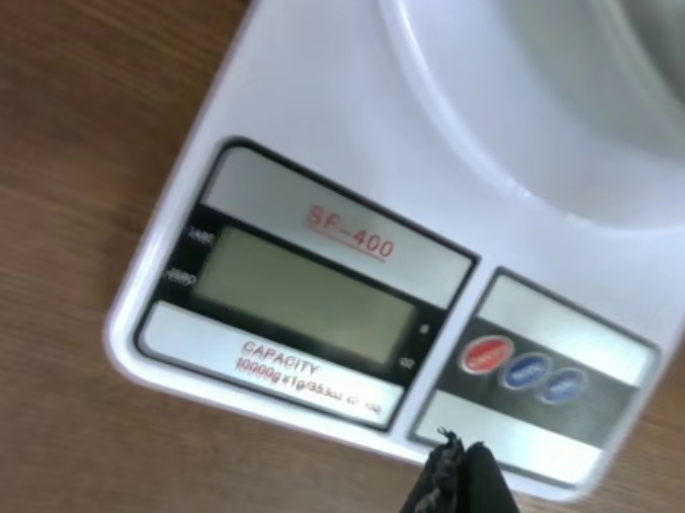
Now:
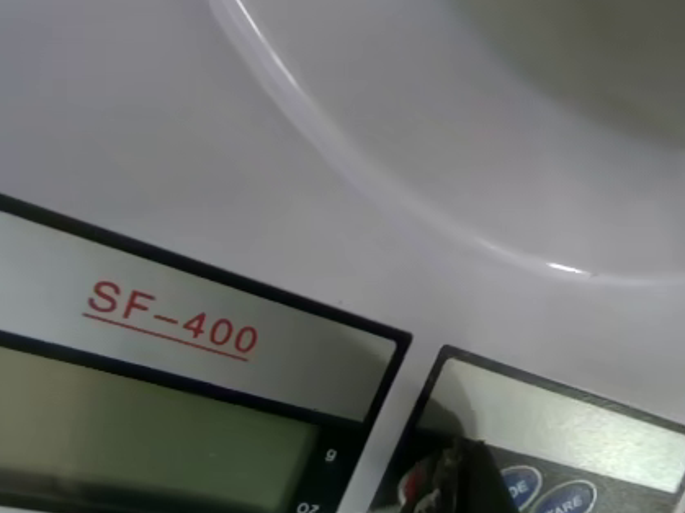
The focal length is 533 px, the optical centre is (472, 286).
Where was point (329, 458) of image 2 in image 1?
[423, 330]
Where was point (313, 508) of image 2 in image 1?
[410, 362]
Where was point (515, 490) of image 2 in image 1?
[534, 369]
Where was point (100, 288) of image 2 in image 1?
[314, 209]
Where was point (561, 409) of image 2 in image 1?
[568, 317]
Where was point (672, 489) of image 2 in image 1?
[634, 383]
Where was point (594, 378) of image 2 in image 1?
[589, 300]
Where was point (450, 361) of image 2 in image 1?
[502, 277]
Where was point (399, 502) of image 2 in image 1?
[461, 366]
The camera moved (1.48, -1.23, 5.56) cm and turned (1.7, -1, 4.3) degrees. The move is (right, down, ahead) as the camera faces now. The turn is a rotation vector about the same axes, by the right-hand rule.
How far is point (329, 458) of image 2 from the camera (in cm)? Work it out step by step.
Match in image 1: (423, 330)
Lens distortion: small
Corrected for the turn = (423, 330) rotated by (-1.7, 1, -4.3) degrees = (436, 349)
Shift in y = 349 - 458 = -109 px
Pixels from centre = 349 - 286 = 63 px
Depth = (focal length * move down - pixels from centre * move ahead) / shift = (533 * (-1.23) - 63 * 5.56) / (-109) = (-655.59 - 350.28) / (-109) = -1005.87 / (-109) = 9.2 cm
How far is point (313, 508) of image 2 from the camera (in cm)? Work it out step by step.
Match in image 1: (410, 362)
Lens distortion: small
Corrected for the turn = (410, 362) rotated by (-1.7, 1, -4.3) degrees = (426, 382)
Shift in y = 382 - 508 = -126 px
Pixels from centre = 382 - 286 = 96 px
Depth = (focal length * move down - pixels from centre * move ahead) / shift = (533 * (-1.23) - 96 * 5.56) / (-126) = (-655.59 - 533.76) / (-126) = -1189.35 / (-126) = 9.4 cm
